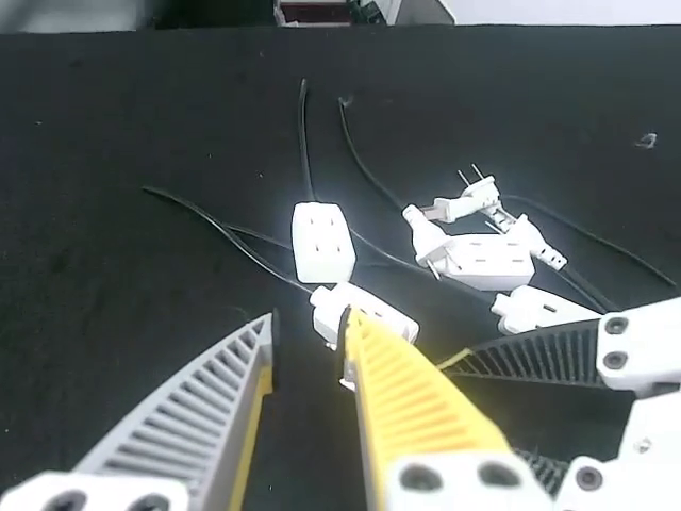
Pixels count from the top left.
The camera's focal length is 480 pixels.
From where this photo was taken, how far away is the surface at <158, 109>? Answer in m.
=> 0.342m
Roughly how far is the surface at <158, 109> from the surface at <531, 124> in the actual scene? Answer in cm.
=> 28.7cm
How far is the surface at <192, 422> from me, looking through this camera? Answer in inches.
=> 3.3in
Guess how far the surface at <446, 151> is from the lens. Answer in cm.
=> 35.6cm
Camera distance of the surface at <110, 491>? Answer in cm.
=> 6.6cm
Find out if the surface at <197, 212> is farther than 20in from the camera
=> no
